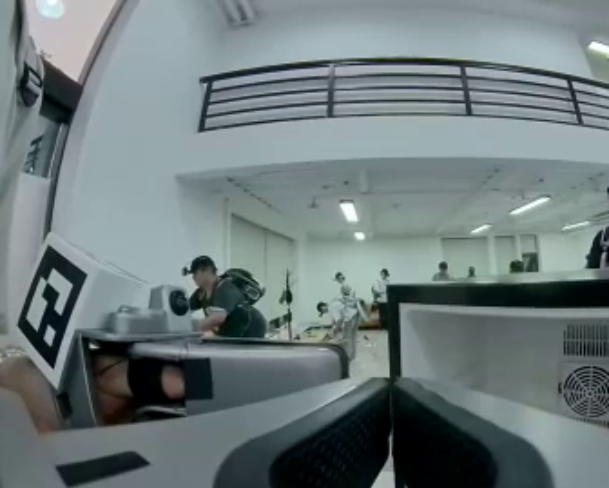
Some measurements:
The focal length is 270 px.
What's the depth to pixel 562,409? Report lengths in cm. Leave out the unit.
25.0
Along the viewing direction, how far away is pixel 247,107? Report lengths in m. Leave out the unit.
3.185
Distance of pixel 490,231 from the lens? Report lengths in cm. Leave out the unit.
405.0
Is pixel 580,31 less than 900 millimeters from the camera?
No
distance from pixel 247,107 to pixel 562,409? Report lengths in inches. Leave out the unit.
143.1
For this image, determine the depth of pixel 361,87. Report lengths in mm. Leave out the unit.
2792
